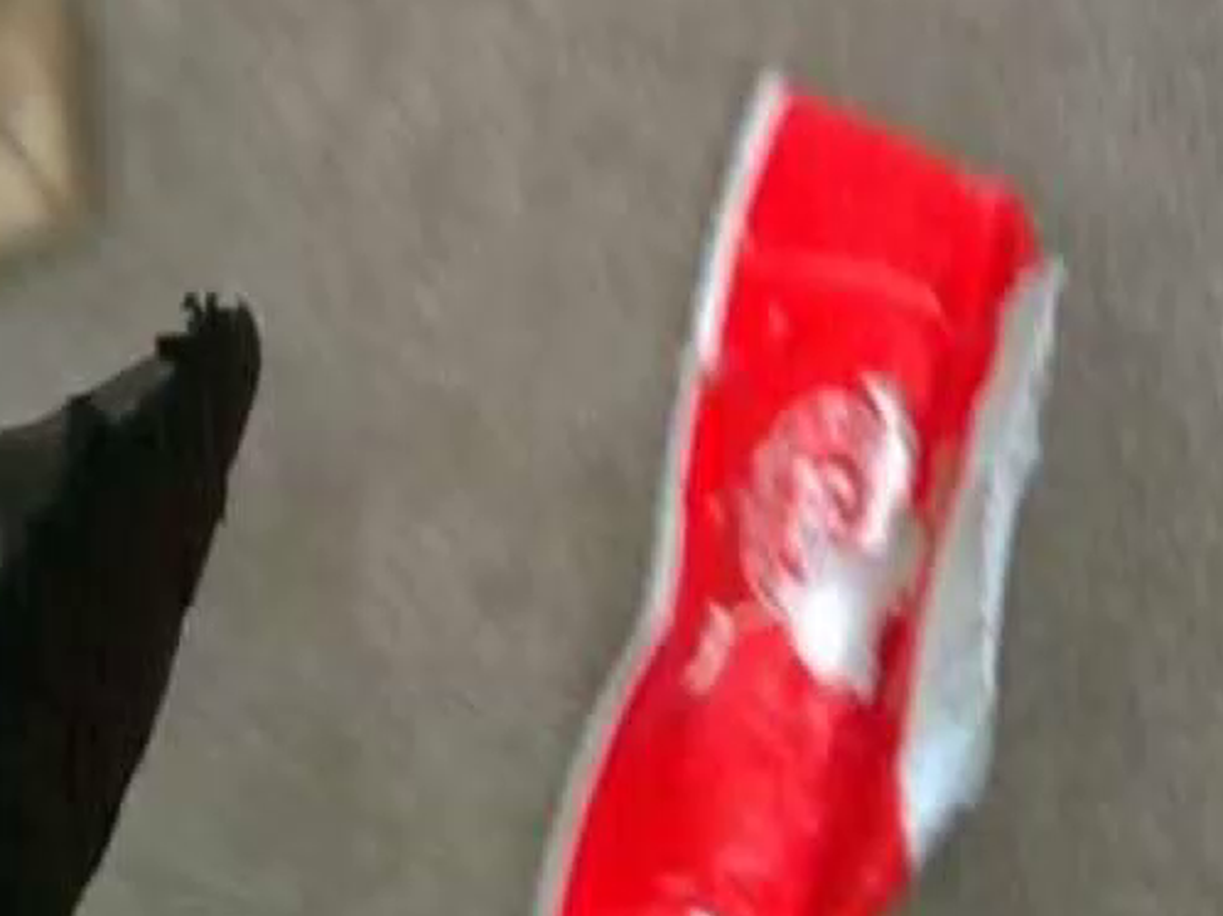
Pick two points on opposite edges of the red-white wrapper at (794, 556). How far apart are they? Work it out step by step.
Physical span ≈ 7.2 cm
Endpoints: (658, 521), (998, 610)
Apparent span = √((998 − 658)² + (610 − 521)²) = 351 px
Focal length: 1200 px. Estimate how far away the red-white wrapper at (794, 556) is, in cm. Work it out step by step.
Depth = focal length × physical span / apparent span = 1200 × 7.2 / 351 = 24.6 cm
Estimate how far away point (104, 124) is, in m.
0.30
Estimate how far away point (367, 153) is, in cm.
30.3
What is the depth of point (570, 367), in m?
0.29
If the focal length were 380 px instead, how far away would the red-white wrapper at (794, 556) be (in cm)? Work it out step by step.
Depth = focal length × physical span / apparent span = 380 × 7.2 / 351 = 7.8 cm
